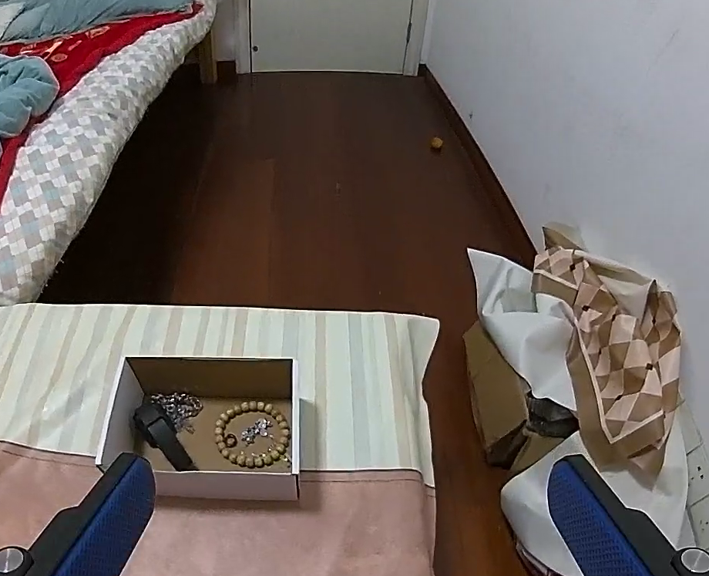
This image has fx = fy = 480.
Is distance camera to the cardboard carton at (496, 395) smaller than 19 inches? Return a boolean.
false
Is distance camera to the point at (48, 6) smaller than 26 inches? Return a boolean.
false
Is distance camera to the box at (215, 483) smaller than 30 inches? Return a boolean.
true
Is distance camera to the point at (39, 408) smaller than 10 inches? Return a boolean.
false
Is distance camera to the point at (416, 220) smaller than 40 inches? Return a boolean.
false
